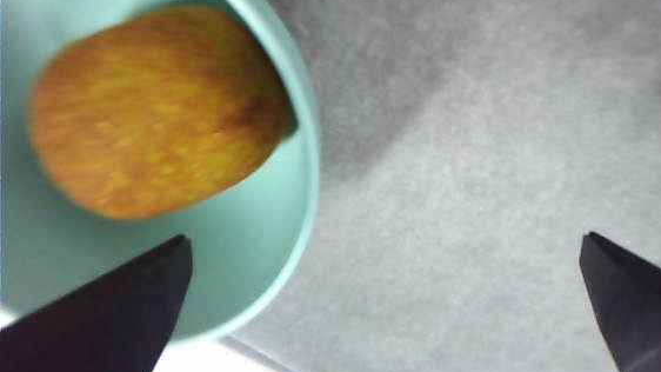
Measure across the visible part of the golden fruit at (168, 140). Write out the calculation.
Actual span: about 5.3 cm
Opposite edges: (119, 24), (195, 204)
Span in the image = sqrt((195 - 119)^2 + (204 - 24)^2) = 195 px
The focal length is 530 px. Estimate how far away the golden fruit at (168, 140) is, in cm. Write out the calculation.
Distance = focal length * actual span / span in the image = 530 * 5.3 / 195 = 14.4 cm
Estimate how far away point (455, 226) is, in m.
0.19
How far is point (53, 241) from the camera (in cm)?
16.3
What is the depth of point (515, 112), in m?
0.17
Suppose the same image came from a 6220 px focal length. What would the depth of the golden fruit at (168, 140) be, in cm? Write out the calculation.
Distance = focal length * actual span / span in the image = 6220 * 5.3 / 195 = 169.1 cm
